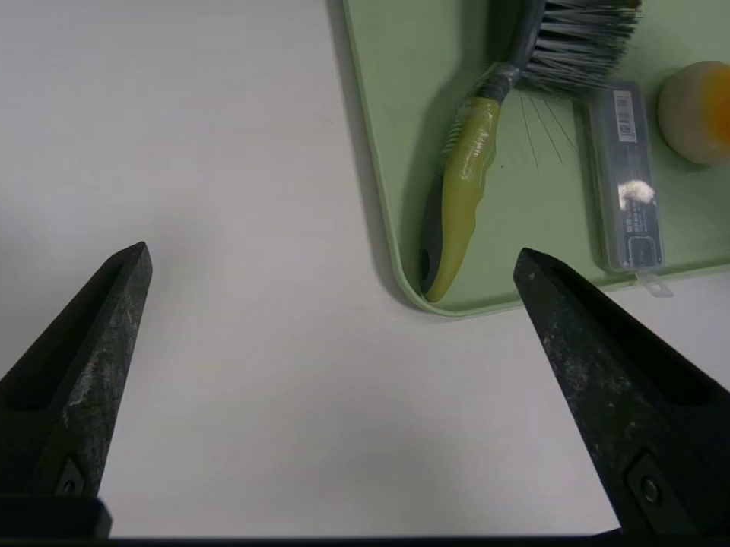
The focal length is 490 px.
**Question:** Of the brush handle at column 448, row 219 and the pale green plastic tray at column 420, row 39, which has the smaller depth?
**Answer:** The brush handle.

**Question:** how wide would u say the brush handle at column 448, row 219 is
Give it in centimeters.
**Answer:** 2.6 cm.

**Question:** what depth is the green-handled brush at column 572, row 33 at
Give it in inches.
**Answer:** 11.1 in.

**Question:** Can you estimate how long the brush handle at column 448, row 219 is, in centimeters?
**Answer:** 11.8 cm.

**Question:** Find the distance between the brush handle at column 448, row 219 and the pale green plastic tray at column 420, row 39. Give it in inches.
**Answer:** 5.0 in.

